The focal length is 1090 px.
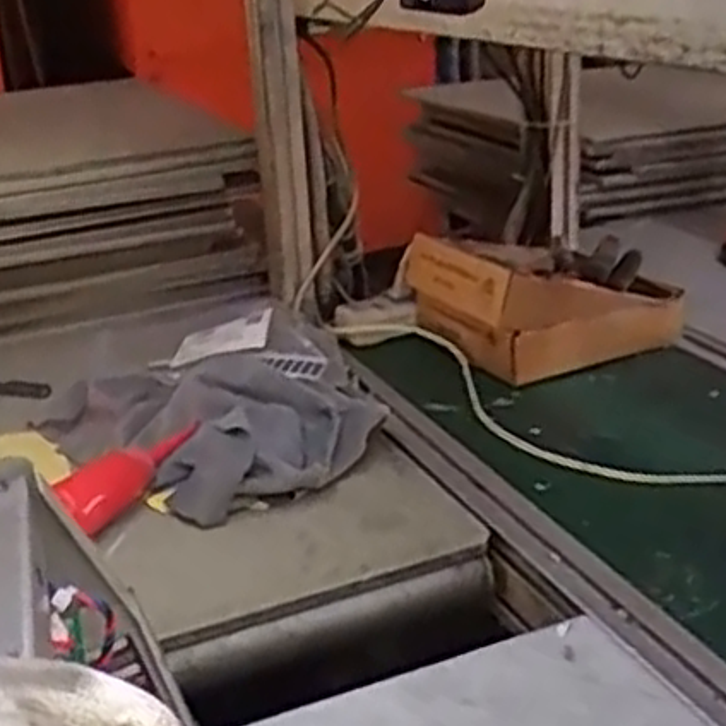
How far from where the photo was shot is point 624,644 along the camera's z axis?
0.69 meters

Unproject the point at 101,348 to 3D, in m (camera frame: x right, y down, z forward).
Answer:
(-0.298, -0.017, 1.235)

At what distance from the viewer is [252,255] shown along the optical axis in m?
1.29

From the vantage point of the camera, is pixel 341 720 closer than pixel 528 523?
Yes

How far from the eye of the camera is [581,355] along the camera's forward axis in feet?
3.45

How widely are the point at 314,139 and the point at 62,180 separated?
0.27m

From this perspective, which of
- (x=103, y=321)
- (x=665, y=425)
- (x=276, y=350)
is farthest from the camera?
(x=103, y=321)

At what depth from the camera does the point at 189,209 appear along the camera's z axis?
1252mm

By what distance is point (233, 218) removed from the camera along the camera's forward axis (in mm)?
1270

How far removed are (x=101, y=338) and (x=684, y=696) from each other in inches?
31.44

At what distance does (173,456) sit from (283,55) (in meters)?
0.43

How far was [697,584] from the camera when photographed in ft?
2.44

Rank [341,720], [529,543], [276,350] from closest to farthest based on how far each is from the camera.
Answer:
[341,720] < [529,543] < [276,350]

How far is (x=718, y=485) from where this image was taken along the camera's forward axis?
0.86 m

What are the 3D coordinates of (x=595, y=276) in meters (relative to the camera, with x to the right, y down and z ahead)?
(0.228, -0.085, 1.075)

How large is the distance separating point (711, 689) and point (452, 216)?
1355mm

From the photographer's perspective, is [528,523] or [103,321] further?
[103,321]

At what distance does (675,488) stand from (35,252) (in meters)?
0.75

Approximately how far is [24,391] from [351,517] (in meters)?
0.42

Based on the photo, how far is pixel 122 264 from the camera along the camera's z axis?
49.99 inches

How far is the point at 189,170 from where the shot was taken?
1206mm

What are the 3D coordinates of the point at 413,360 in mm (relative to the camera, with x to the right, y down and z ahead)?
(51, -3, 1097)

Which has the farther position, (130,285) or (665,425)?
(130,285)
